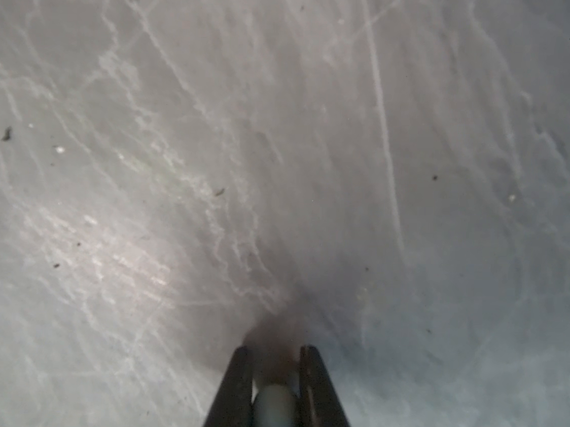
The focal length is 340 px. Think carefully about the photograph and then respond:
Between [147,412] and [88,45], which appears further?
[147,412]

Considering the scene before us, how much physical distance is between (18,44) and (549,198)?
136 millimetres

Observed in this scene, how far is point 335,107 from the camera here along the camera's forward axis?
81 millimetres

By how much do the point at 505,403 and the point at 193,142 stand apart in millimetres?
117

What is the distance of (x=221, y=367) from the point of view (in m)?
0.103

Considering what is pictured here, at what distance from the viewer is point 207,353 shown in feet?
0.333

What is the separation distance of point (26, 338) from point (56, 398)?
0.020 m

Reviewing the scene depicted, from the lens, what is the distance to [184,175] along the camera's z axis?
0.276 feet

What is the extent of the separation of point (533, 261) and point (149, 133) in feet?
0.351

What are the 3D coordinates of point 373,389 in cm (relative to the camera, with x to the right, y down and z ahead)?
(2.6, 4.8, 10.8)

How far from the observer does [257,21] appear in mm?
74

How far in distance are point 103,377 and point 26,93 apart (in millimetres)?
75

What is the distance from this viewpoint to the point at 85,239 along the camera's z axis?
88mm

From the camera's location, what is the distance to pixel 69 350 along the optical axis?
0.099 m

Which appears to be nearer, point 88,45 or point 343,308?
point 88,45

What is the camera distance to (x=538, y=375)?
11.0cm

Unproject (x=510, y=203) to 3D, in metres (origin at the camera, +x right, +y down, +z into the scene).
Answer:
(0.059, -0.003, 0.092)

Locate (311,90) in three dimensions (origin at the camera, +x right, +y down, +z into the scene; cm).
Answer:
(0.6, -2.8, 7.9)

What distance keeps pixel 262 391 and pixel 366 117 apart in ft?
0.240

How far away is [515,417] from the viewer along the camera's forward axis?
114 mm

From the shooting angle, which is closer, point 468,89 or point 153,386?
point 468,89
